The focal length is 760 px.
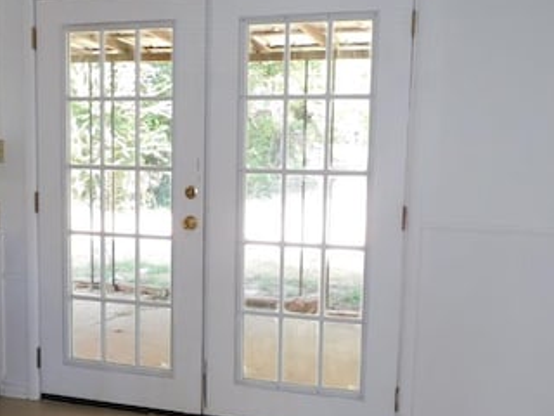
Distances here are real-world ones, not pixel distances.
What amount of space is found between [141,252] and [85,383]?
2.42 ft

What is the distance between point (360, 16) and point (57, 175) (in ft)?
5.13

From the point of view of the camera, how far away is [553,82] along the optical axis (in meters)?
3.05

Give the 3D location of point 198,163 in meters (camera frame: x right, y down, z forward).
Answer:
(-0.35, -0.20, 3.41)

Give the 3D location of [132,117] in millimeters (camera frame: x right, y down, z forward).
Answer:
(-663, -416, 3469)

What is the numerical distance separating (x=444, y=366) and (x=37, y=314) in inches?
76.3

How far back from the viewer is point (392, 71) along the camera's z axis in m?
3.18

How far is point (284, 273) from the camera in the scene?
11.1ft

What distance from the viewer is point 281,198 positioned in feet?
11.0

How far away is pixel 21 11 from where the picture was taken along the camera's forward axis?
139 inches

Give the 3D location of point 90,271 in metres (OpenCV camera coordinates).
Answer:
(-0.90, 0.31, 3.63)

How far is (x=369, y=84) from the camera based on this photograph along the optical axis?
10.6 ft

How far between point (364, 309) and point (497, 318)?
0.53 m

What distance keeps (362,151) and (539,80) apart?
2.32 feet

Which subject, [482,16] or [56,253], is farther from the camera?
[56,253]

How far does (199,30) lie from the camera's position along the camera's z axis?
3354 mm

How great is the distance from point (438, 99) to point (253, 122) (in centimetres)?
77

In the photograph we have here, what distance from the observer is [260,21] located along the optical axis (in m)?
3.30

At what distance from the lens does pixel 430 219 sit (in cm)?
320
